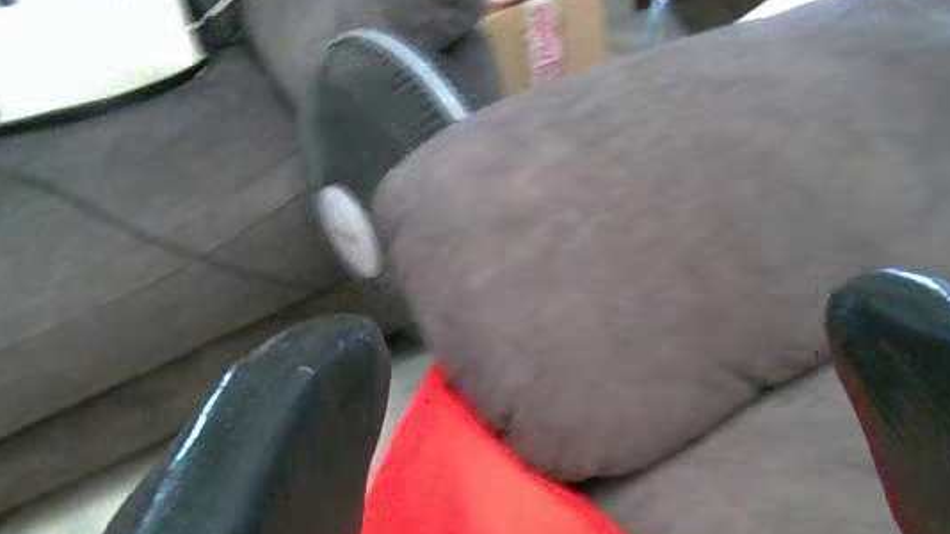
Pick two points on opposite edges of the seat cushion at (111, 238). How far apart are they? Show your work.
Physical size ~ 33.8 cm
Edge pixels: (69, 123), (158, 365)
Apparent size = sqrt((158 - 69)**2 + (365 - 123)**2) = 258 px
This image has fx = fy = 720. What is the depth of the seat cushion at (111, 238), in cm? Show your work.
Depth = focal length * physical size / apparent size = 720 * 33.8 / 258 = 94.3 cm
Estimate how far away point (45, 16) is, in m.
0.985
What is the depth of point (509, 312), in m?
0.416
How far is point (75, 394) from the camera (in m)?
0.925
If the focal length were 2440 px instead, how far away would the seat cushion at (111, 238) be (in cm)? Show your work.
Depth = focal length * physical size / apparent size = 2440 * 33.8 / 258 = 319.7 cm
